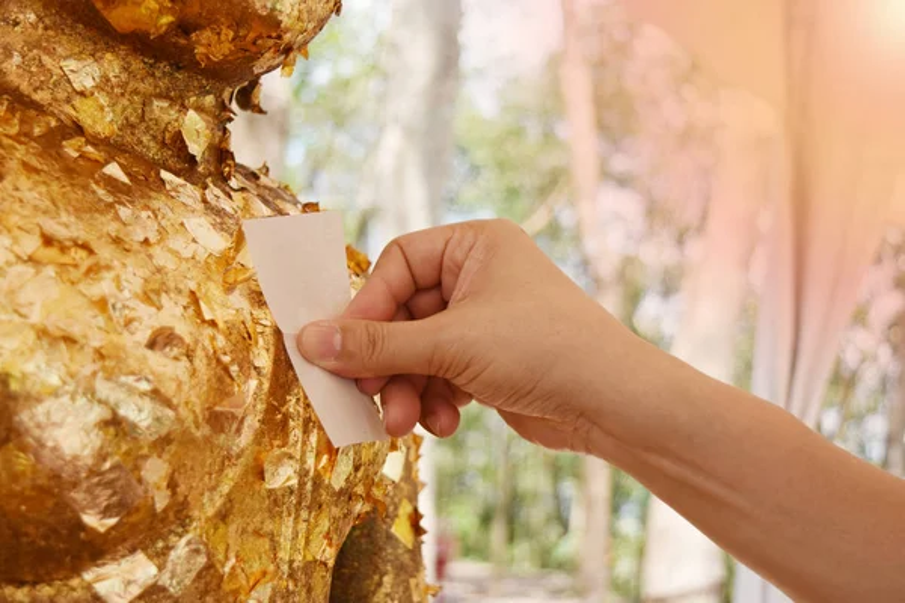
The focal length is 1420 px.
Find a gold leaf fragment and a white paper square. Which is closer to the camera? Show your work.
Gold leaf fragment: at (136, 406), depth: about 54.9 cm
White paper square: at (312, 299), depth: about 64.7 cm
Depths: 54.9 < 64.7
Closer to the camera: gold leaf fragment
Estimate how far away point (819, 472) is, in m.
0.70
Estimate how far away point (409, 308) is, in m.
0.76
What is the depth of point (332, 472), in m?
0.63
